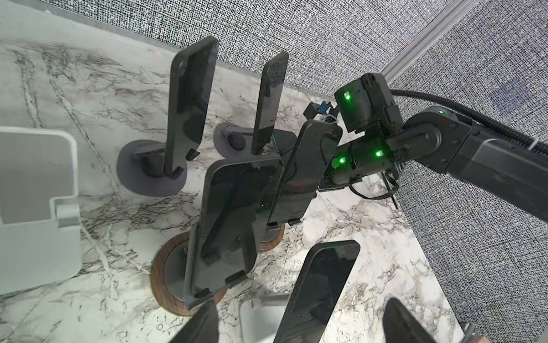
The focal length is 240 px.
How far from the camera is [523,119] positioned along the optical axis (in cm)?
51.8

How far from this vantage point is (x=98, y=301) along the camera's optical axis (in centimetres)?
25.3

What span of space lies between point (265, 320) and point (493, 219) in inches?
25.10

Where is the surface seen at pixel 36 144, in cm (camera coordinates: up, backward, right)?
(1.8, -19.4, -17.1)

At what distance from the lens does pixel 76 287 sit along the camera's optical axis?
251 mm

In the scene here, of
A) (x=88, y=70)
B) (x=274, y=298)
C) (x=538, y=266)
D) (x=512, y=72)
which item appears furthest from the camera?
(x=512, y=72)

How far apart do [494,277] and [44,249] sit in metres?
0.868

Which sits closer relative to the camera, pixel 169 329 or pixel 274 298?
pixel 169 329

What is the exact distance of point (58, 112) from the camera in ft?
1.054

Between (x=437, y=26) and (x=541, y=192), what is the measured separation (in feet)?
2.117

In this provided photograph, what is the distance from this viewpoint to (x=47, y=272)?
24.1cm

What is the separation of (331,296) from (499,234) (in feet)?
1.977

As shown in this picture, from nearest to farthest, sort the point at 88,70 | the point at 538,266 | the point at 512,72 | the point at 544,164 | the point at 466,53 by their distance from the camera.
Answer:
the point at 544,164 < the point at 88,70 < the point at 538,266 < the point at 512,72 < the point at 466,53

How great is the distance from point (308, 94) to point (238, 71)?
0.215m

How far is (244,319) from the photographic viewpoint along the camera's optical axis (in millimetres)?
303

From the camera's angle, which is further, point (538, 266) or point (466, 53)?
point (466, 53)

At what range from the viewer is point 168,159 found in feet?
0.963

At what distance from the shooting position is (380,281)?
47.8 cm

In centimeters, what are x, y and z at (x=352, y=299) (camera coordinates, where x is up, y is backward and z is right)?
(-21.8, -41.8, 14.4)

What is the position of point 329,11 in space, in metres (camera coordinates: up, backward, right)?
(0.353, -0.560, 0.135)

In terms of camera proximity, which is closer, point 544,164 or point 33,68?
point 544,164

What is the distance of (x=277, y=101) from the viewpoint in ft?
1.270

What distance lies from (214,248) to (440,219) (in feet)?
2.314
